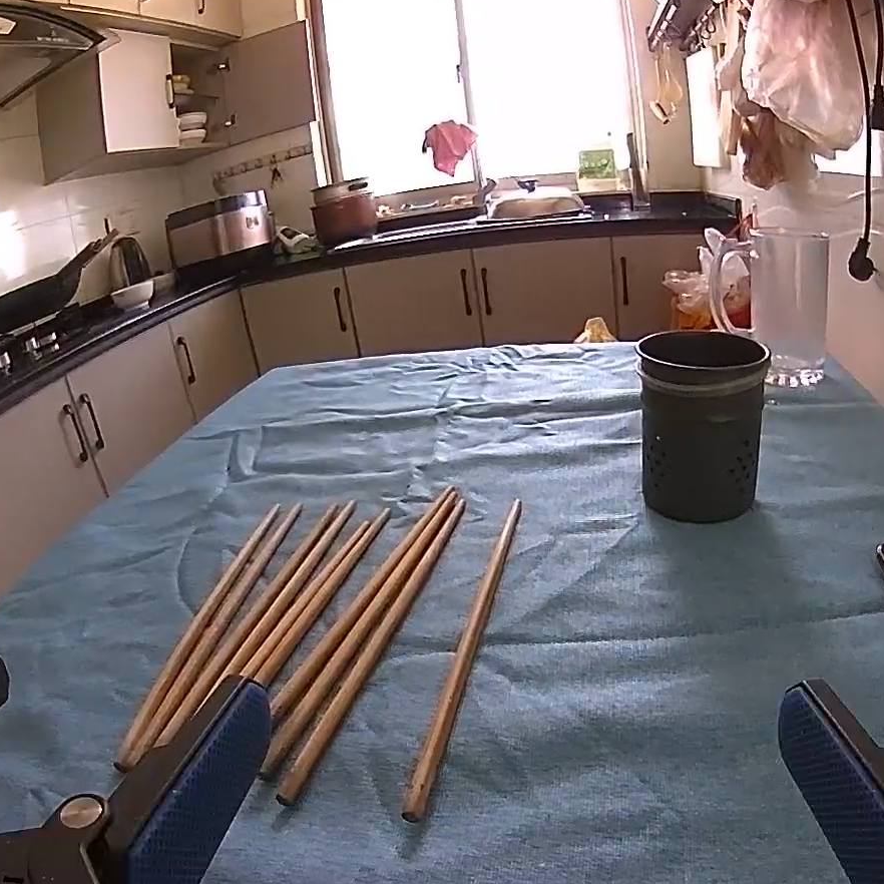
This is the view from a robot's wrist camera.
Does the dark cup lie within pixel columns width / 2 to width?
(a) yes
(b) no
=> (a)
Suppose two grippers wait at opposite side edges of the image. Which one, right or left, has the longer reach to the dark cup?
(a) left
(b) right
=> (a)
